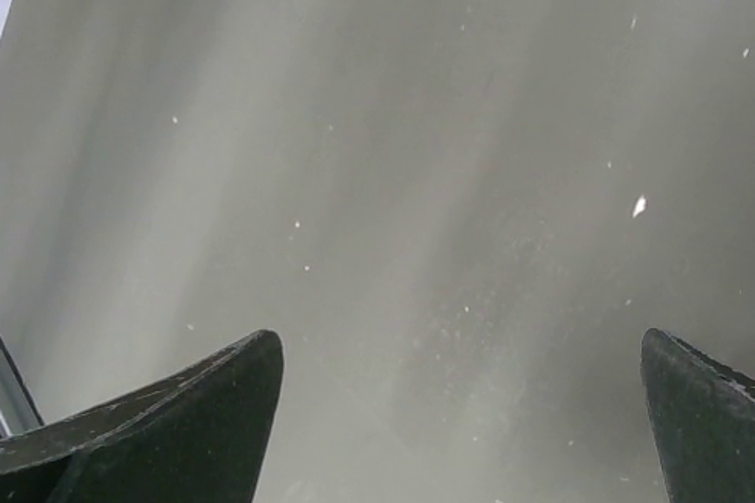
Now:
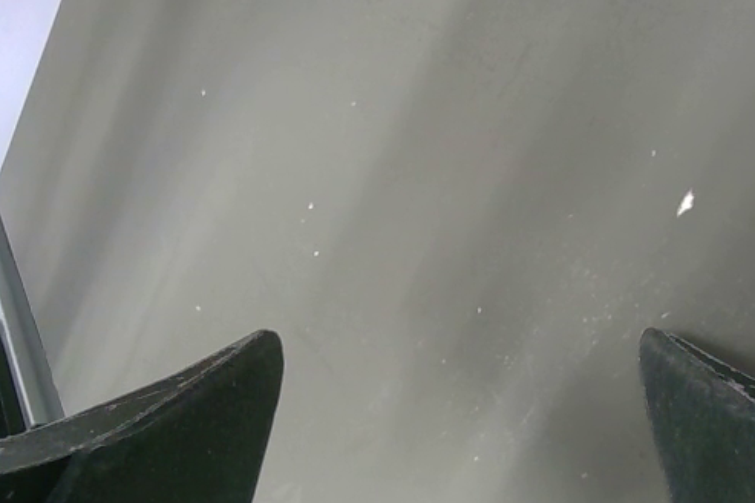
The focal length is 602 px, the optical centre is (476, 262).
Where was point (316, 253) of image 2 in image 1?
[306, 268]
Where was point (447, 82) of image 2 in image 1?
[420, 105]
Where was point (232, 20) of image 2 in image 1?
[198, 49]
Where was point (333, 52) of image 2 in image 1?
[306, 79]
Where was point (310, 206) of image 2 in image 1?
[296, 223]
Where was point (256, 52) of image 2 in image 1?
[227, 80]
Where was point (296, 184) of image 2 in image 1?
[280, 205]
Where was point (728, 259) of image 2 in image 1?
[677, 252]
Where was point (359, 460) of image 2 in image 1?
[366, 452]
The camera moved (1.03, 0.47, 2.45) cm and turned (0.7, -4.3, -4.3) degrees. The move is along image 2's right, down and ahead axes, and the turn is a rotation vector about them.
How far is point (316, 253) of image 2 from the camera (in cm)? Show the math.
Match in image 1: (306, 268)
Lens distortion: small
Corrected for the turn = (306, 268) rotated by (-0.7, 4.3, 4.3) degrees = (354, 264)
Disparity in x = 354 - 316 = 38 px
Pixels from centre = 354 - 476 = -122 px
Depth = (focal length * move right - pixels from centre * move ahead) / disparity = (602 * 1.03 - (-122) * 2.45) / 38 = (620.06 - (-298.9)) / 38 = 918.96 / 38 = 24.2 cm
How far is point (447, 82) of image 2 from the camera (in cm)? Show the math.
Match in image 1: (420, 105)
Lens distortion: small
Corrected for the turn = (420, 105) rotated by (-0.7, 4.3, 4.3) degrees = (477, 111)
Disparity in x = 477 - 447 = 30 px
Pixels from centre = 477 - 476 = 1 px
Depth = (focal length * move right - pixels from centre * move ahead) / disparity = (602 * 1.03 - 1 * 2.45) / 30 = (620.06 - 2.45) / 30 = 617.61 / 30 = 20.6 cm
